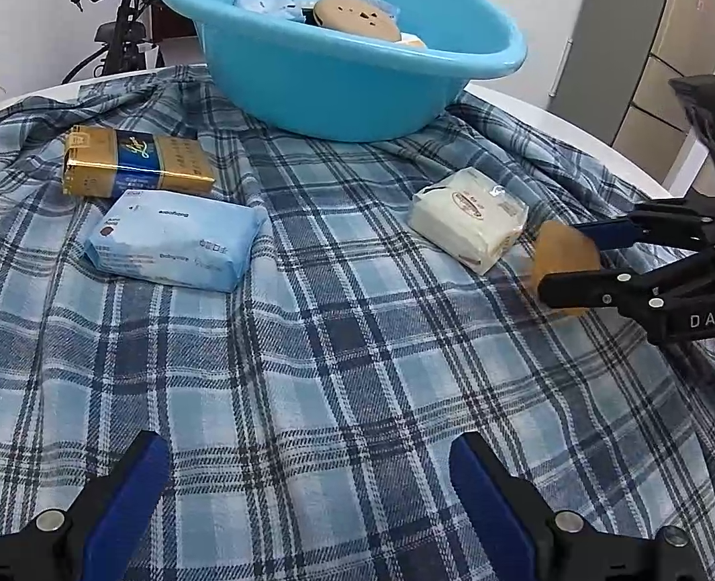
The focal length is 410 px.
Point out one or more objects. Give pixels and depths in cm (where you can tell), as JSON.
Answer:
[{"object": "bicycle", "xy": [109, 25]}, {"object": "orange box", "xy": [562, 257], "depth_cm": 21.4}, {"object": "gold-and-blue pack", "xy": [136, 163], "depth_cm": 18.8}, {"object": "white tissue pack", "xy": [468, 213], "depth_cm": 23.5}, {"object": "blue wipes pack", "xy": [176, 237], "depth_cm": 17.1}, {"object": "blue basin", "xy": [344, 93], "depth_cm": 25.8}]

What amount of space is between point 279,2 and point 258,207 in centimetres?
19.1

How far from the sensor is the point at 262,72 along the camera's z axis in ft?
0.82

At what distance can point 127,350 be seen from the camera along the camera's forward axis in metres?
0.15

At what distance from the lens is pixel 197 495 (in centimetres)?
12.0

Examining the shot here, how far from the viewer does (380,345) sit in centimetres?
18.3

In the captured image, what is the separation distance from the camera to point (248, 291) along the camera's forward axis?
0.18 m

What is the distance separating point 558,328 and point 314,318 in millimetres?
139

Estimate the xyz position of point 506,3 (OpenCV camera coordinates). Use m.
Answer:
(0.666, -1.220, 1.360)

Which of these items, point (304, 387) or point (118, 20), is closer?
point (304, 387)

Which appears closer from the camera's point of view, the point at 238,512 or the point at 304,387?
the point at 238,512

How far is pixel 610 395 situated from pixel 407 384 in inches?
4.72

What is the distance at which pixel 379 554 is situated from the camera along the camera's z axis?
11.9cm

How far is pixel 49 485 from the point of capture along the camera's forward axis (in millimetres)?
104

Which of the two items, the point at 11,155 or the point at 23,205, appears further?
the point at 11,155

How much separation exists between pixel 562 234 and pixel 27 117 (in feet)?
1.34

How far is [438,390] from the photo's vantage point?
0.565 ft

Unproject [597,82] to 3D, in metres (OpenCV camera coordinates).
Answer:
(1.091, -0.936, 1.448)
